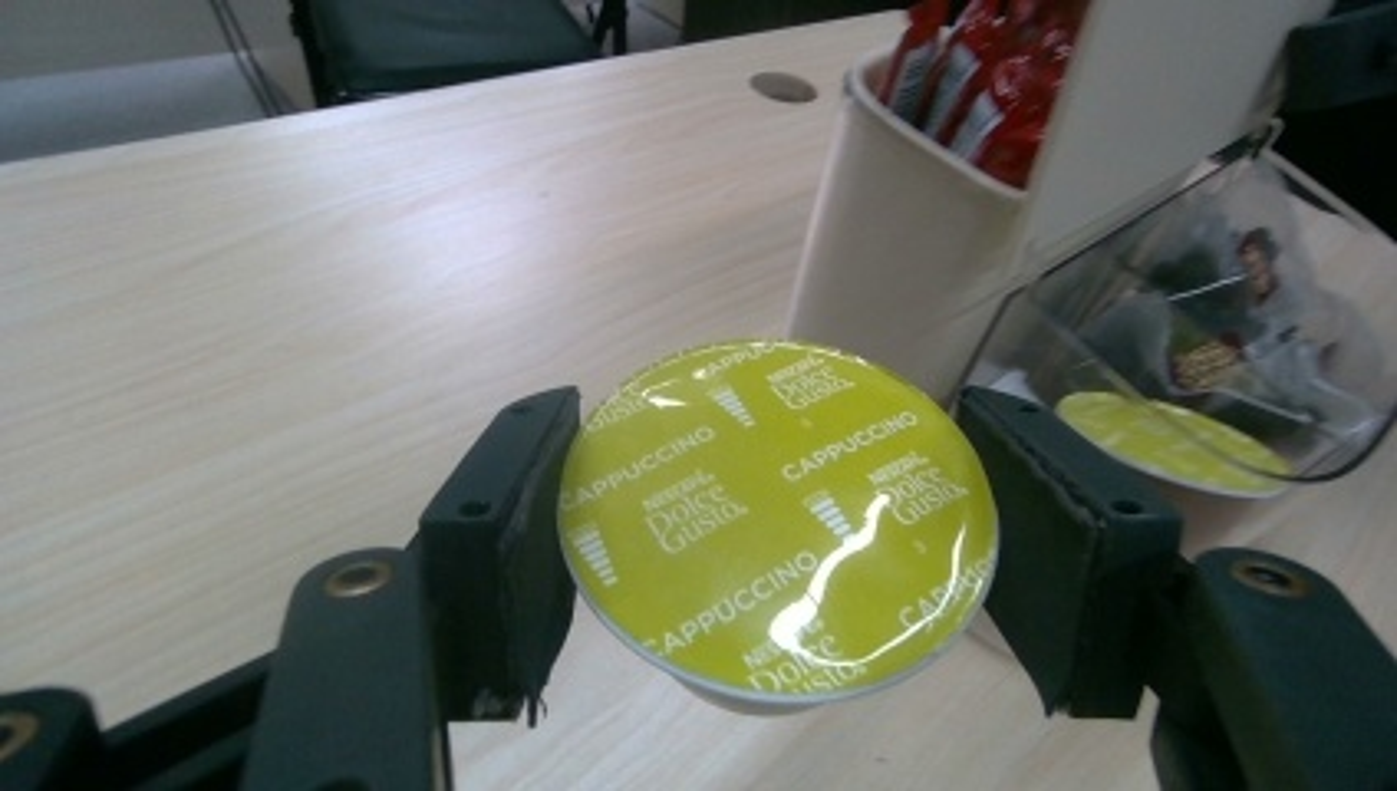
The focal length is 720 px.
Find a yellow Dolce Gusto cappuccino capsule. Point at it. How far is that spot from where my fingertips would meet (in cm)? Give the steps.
Where the fingertips would meet: pixel (759, 443), depth ≈ 11.4 cm
Yellow Dolce Gusto cappuccino capsule: pixel (779, 525), depth ≈ 7.3 cm
Ahead = object depth - fingertip depth = 7.3 - 11.4 = -4.1 cm
Right of the fingertips ≈ -0.1 cm
Down from the fingertips ≈ 0.6 cm
Straight-line distance = √(ahead² + right² + down²) = √((-4.1)² + (-0.1)² + 0.6²) = 4.1 cm
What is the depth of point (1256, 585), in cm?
6.2
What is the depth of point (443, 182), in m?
0.38
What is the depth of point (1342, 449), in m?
0.19
